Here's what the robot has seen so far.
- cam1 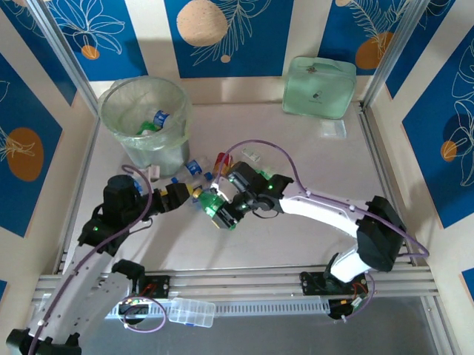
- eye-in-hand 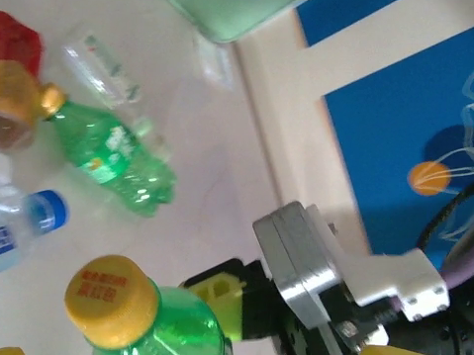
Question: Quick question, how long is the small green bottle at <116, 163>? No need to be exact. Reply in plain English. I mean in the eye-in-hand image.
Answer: Taking its longest dimension, the small green bottle at <116, 163> measures about 0.14 metres.

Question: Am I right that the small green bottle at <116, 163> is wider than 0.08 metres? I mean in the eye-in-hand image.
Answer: No

